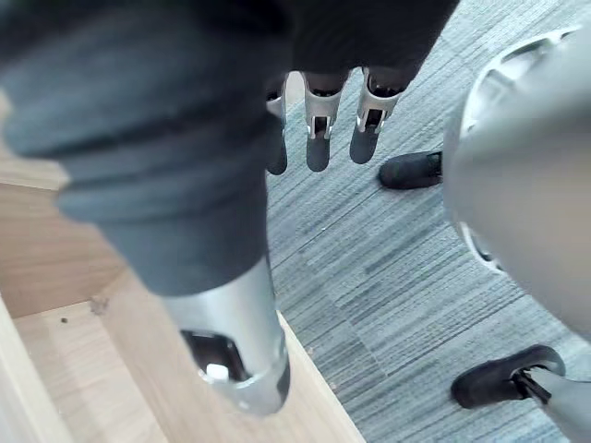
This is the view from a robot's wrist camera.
Is pixel (236, 353) nearer the camera than the grey striped carpet seen at (370, 277) is? (yes/no)
yes

Pixel (277, 189) is it farther from camera than pixel (114, 80)? (yes/no)
yes

Can you tell how far pixel (145, 353) is from the camera in cm?
61.0 centimeters

How far away does pixel (497, 376) sit from the point where this was shot in cm?
49.1 centimeters

What distance separates pixel (348, 20) from the camera in cm?
5.1 centimeters

